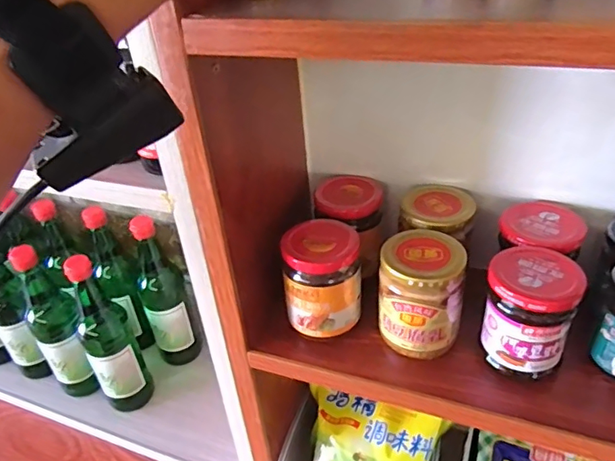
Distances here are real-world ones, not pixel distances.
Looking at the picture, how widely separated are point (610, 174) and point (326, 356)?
284 millimetres

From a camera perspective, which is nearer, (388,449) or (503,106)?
(503,106)

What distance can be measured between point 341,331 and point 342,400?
0.187 meters

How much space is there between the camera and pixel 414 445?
54.3cm

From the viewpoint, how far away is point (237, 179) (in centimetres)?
38.0

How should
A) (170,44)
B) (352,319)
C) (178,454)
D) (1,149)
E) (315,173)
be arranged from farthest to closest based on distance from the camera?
(178,454)
(315,173)
(352,319)
(170,44)
(1,149)

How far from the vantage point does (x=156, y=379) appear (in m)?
0.772

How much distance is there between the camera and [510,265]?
38.3cm

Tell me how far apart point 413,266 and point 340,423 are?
26.7cm

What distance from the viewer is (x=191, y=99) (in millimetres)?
318

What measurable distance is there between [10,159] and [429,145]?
0.368 meters

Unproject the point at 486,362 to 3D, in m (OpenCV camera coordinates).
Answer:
(0.148, 0.110, 0.423)

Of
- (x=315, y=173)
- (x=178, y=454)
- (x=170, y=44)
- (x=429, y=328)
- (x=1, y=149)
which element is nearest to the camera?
(x=1, y=149)

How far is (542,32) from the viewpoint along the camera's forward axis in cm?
22.8

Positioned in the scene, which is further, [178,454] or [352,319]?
[178,454]

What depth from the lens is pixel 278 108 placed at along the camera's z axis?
0.486 m

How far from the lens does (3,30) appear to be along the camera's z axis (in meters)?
0.172

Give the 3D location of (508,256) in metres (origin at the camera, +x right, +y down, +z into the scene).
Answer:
(0.155, 0.020, 0.394)

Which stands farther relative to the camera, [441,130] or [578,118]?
[441,130]

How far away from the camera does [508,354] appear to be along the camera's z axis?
1.283ft

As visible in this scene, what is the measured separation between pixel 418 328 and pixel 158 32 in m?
0.281

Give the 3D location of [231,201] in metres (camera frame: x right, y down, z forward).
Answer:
(-0.057, -0.021, 0.377)

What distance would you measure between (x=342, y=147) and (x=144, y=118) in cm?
28.9
